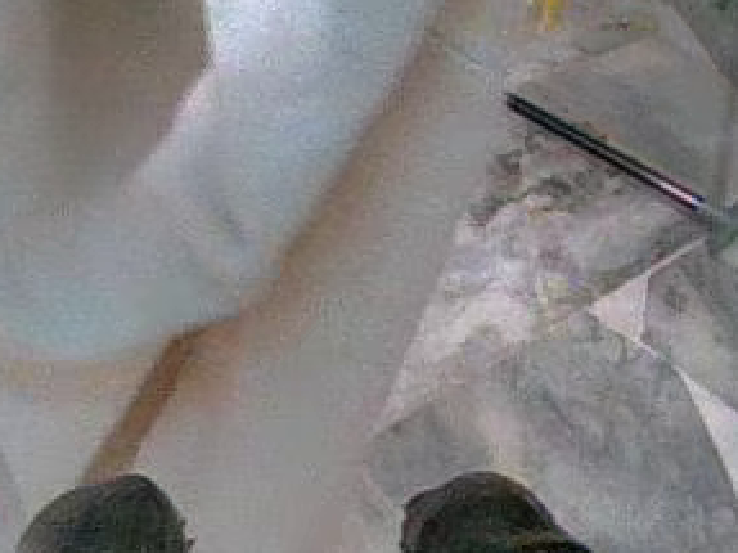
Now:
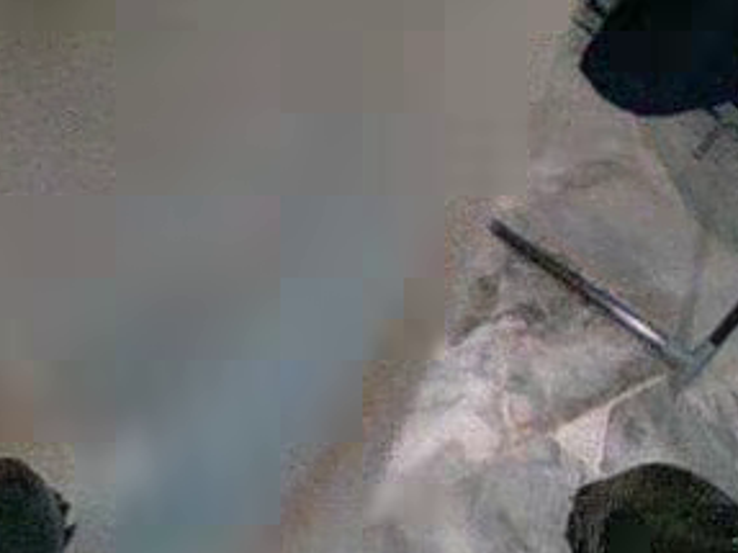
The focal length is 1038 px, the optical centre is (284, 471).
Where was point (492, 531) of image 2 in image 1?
[536, 411]
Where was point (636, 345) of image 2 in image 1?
[670, 210]
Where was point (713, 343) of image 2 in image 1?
out of view
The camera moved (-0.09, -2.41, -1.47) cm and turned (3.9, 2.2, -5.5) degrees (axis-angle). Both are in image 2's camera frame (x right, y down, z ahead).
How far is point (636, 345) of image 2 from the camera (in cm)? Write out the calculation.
Match in image 1: (670, 210)
Lens distortion: small
Corrected for the turn = (670, 210) rotated by (-3.9, -2.2, 5.5) degrees = (640, 322)
Shift in y = 322 − 345 = -23 px
Pixels from centre = 322 − 471 = -149 px
Depth = (focal length × move down − pixels from centre × move ahead) / shift = (1038 × (-2.41) − (-149) × (-1.47)) / (-23) = (-2501.58 − 219.03) / (-23) = -2720.61 / (-23) = 118.3 cm
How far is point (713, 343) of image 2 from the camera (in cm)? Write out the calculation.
Match in image 1: out of view, so can't triangulate
Estimated depth ≈ 115.0 cm
